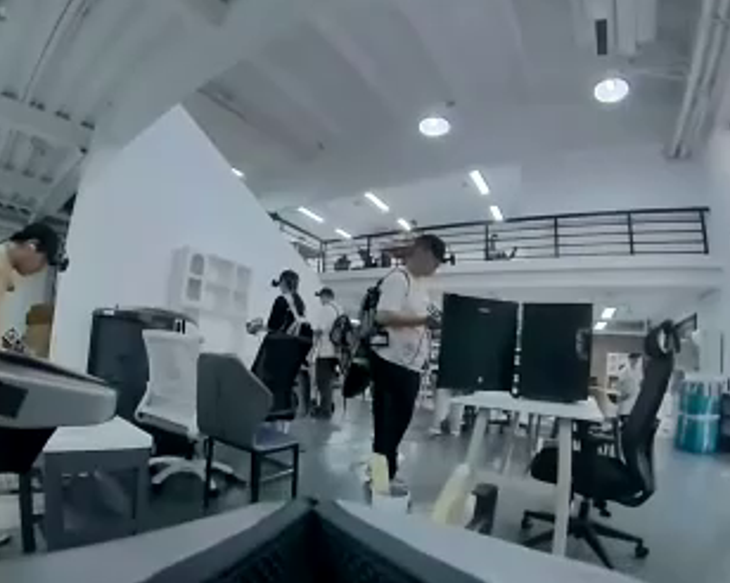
Looking at this photo, would you say the surface at (143, 522) is nearer to the camera than the surface at (299, 86)? Return a boolean. -> true
Estimate the distance between the camera and the surface at (202, 145). Answer in a sentence. -> I'd estimate 3.74m.
Give me the depth of the surface at (93, 446). Tell me briefly. -> Somewhere near 0.90m.
Which has the larger distance to the camera, the surface at (276, 344) or the surface at (174, 242)? Answer in a sentence. -> The surface at (174, 242) lies farther out.
Could you estimate how far the surface at (167, 513) is from the camera? Tell me briefly. -> Estimated at 1.34m.
